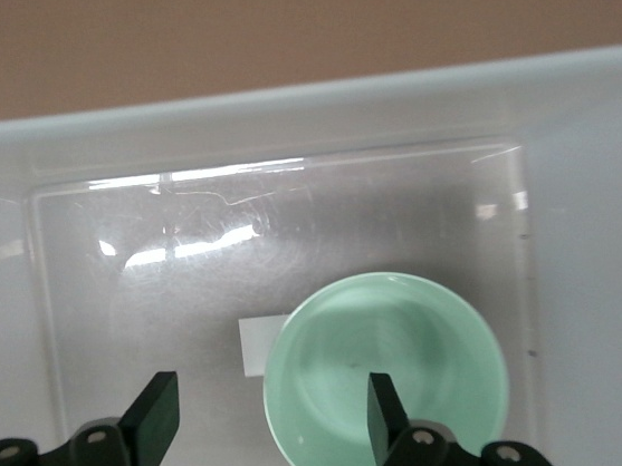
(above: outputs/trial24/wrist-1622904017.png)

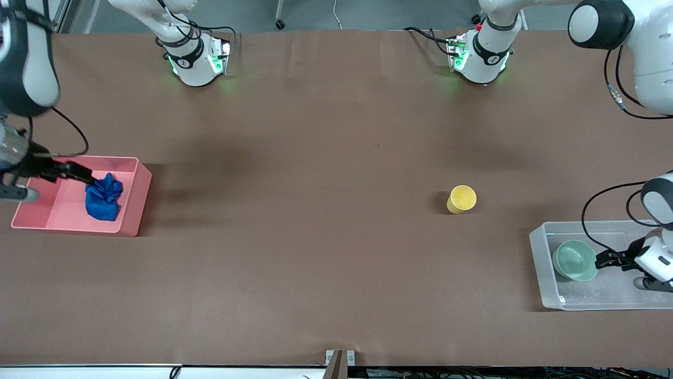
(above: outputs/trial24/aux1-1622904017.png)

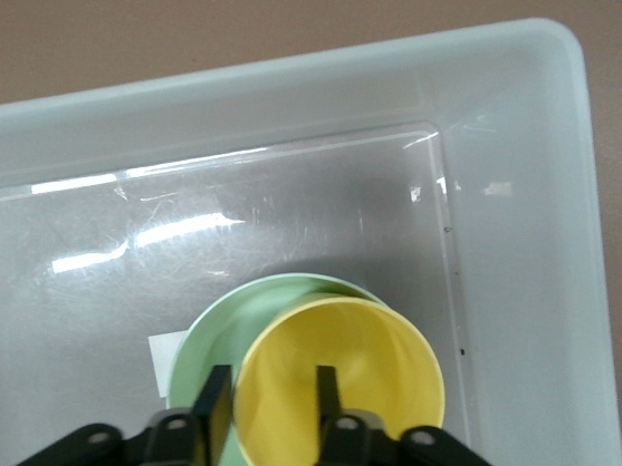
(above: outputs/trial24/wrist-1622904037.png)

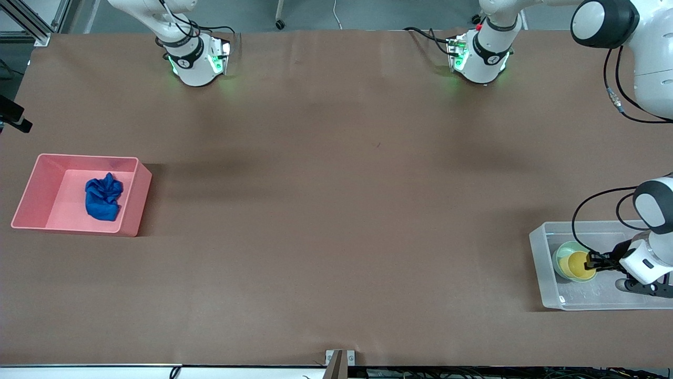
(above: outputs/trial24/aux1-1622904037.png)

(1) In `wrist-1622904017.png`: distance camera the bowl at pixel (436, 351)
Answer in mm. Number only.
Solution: 250
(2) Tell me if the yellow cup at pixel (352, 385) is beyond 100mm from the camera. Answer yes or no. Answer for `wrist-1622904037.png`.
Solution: Yes.
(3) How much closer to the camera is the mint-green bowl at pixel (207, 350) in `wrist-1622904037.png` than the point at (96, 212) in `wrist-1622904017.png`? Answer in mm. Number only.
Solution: 38
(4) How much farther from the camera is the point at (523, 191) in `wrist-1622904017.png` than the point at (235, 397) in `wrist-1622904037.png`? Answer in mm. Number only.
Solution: 99
